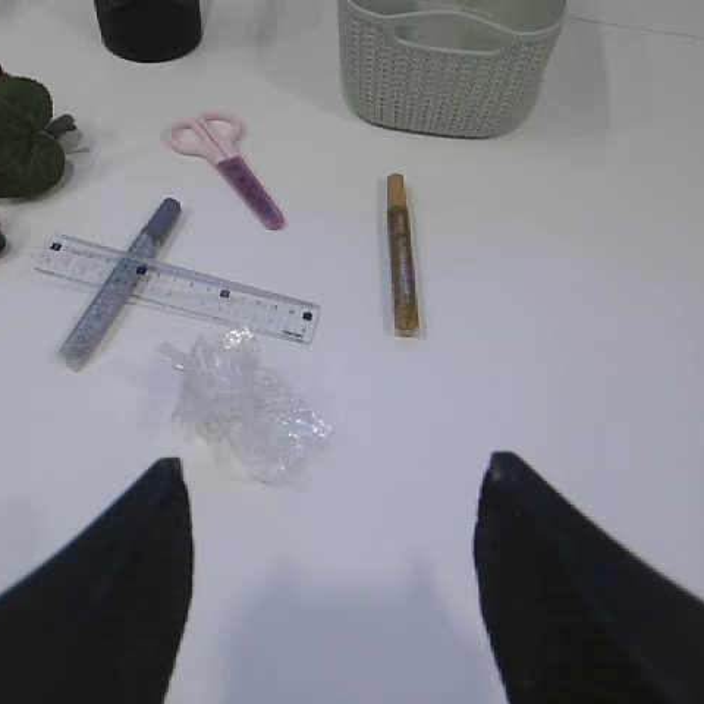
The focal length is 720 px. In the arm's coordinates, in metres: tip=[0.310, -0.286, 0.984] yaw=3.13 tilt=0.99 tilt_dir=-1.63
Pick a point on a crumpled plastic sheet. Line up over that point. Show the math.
Crumpled plastic sheet: at (241, 404)
Where the gripper would land: (281, 661)
Offset right in the image ≈ -0.024 m
Offset up in the image ≈ 0.127 m
Image right, in the arm's axes = (cos(yaw), sin(yaw)) = (cos(3.13), sin(3.13)) = (-1.000, 0.012)
Image up, in the arm's axes = (-sin(yaw), cos(yaw)) = (-0.012, -1.000)
Move = offset right × image right + offset up × image up = -0.024 × (-1.000, 0.012) + 0.127 × (-0.012, -1.000) = (0.022, -0.127) m
Target = tip + move = (0.310, -0.286) + (0.022, -0.127) = (0.332, -0.413) m
Length of the move = √(0.022² + (-0.127)²) = 0.129 m
Lined up already (within 0.02 m)? 0.129 ≥ 0.02, so no
